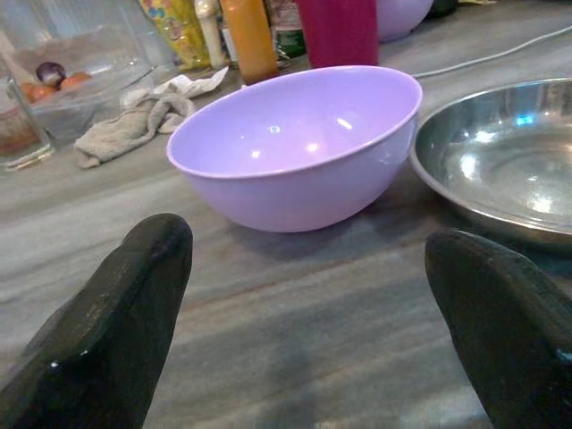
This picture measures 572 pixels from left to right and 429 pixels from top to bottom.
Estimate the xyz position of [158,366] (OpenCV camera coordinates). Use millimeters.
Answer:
(-28, 33, 77)

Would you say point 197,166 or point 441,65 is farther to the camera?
point 441,65

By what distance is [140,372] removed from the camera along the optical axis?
0.224 feet

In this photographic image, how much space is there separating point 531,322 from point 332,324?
0.366ft

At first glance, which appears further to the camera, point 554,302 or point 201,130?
point 201,130

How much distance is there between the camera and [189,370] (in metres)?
0.164

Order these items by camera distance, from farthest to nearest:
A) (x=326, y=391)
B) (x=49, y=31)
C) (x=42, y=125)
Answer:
(x=49, y=31), (x=42, y=125), (x=326, y=391)

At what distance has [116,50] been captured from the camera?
2.043ft

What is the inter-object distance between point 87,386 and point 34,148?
51.7cm

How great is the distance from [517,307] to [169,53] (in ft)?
2.349

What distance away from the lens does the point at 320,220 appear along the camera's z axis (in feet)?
0.595

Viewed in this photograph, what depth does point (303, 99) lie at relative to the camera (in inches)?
10.30

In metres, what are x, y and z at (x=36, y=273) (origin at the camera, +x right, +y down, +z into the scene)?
(-0.181, 0.043, 0.259)

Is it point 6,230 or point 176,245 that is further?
point 6,230

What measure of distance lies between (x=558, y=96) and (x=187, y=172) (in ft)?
0.743

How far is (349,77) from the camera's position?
0.247 meters

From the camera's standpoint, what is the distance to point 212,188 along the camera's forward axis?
18.1 cm

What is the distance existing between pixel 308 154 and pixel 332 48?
22.6 centimetres

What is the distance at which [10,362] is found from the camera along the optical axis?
7.72 inches

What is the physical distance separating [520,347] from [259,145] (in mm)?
223

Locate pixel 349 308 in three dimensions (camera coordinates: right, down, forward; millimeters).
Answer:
(28, 45, 171)

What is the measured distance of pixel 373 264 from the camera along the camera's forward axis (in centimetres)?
18.9

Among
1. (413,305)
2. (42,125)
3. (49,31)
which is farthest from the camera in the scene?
(49,31)
